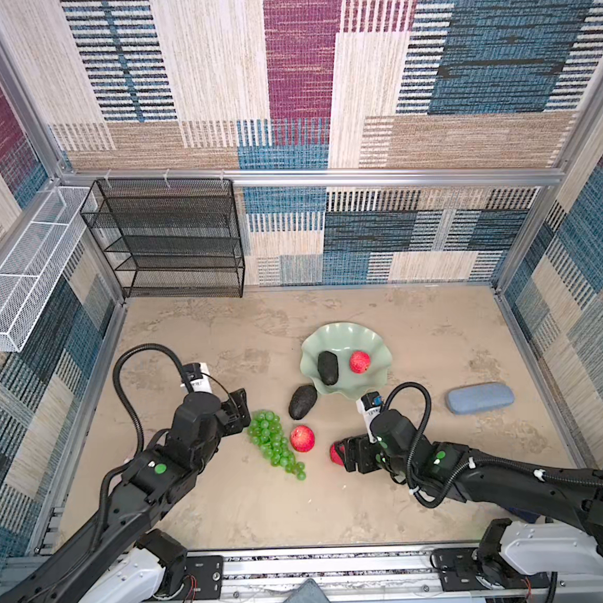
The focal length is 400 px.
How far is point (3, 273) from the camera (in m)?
0.735
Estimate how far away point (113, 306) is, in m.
1.255
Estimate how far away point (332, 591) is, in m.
0.739
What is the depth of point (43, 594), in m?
0.425
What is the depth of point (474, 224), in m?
1.115
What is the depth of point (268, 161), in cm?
95.3
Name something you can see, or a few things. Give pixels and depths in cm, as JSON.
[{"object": "green grape bunch", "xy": [264, 429], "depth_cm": 88.7}, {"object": "dark avocado near bowl", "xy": [304, 398], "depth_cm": 93.3}, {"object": "red apple", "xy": [302, 438], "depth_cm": 87.6}, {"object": "black wire shelf rack", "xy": [159, 237], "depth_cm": 112.4}]
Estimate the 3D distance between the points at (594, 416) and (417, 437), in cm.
52.8
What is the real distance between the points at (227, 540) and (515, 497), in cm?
54.1
